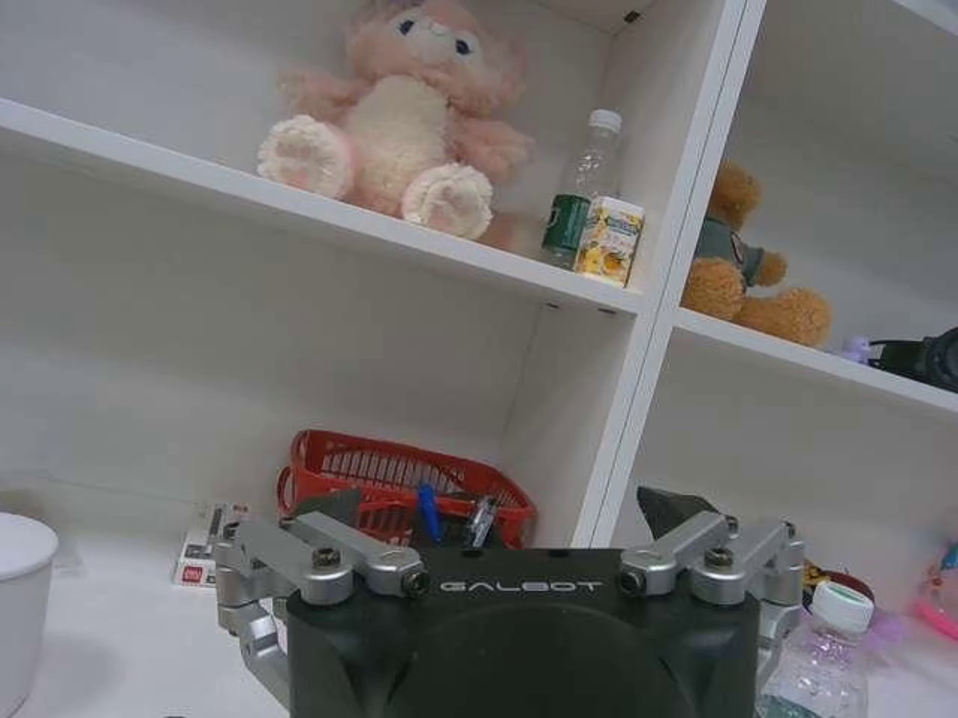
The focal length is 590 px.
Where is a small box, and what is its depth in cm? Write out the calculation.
Location: (614, 223)
Edges: (582, 232), (635, 247)
Apparent span = √((635 − 582)² + (247 − 232)²) = 55 px
Real span ≈ 5.1 cm
Distance = focal length × real span / apparent span = 590 × 5.1 / 55 = 54.7 cm
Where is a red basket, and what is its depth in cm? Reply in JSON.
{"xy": [327, 462], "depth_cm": 68.6}
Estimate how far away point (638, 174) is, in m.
0.572
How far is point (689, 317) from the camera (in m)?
0.528
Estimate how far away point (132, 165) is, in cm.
40.4
